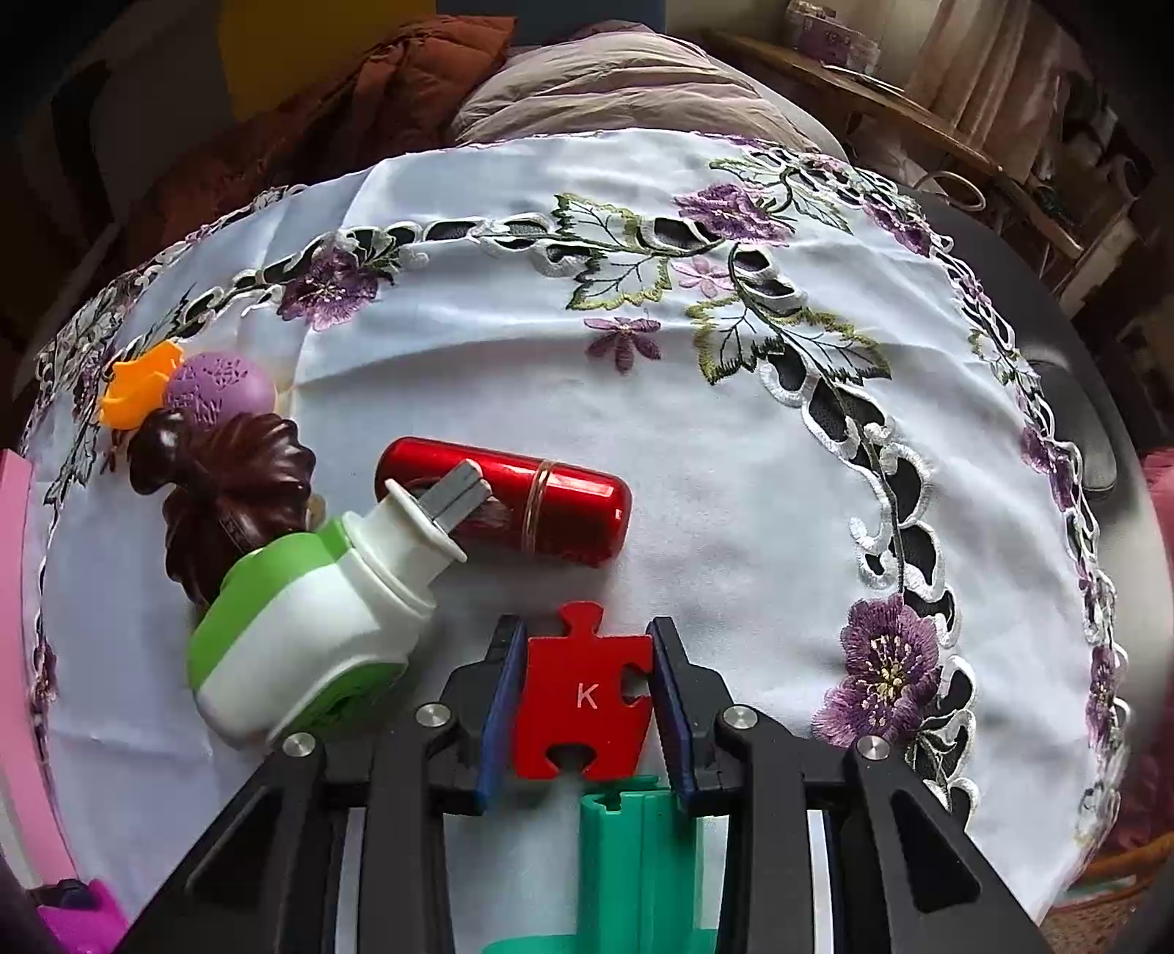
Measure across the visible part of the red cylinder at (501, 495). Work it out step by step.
Physical size ≈ 2.4 cm
Endpoints: (493, 542), (510, 453)
Size in pixels = √((510 - 493)² + (542 - 453)²) = 91 px
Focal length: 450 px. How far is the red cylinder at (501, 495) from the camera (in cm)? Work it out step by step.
Depth = focal length × physical size / size in pixels = 450 × 2.4 / 91 = 11.9 cm
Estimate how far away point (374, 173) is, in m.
0.205
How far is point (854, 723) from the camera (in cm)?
10.9
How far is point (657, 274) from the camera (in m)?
0.173
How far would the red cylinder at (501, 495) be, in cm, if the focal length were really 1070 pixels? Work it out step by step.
Depth = focal length × physical size / size in pixels = 1070 × 2.4 / 91 = 28.2 cm
